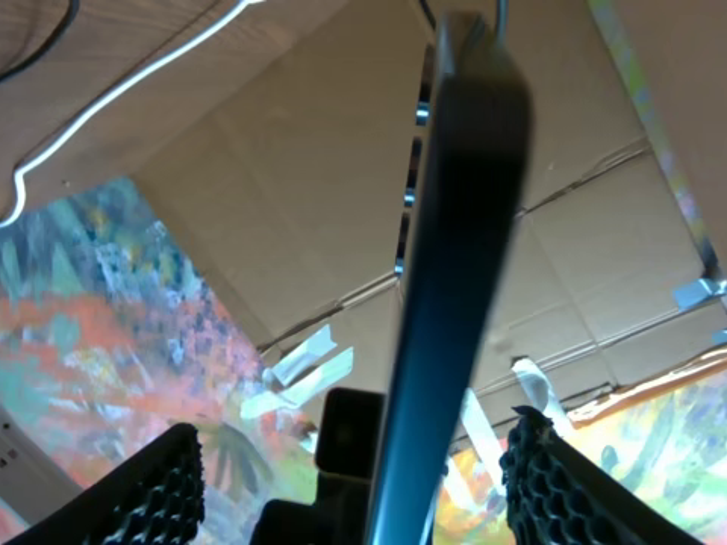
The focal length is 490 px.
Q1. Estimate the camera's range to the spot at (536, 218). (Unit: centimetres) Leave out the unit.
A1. 87.8

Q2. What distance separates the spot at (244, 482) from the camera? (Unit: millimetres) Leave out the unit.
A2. 1218

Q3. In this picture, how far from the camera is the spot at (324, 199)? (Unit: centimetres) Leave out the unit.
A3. 90.4

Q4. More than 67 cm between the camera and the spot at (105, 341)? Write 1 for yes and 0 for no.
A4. 1

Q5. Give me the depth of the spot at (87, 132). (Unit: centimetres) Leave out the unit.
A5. 52.5

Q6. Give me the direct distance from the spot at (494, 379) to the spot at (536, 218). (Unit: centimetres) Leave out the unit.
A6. 34.3

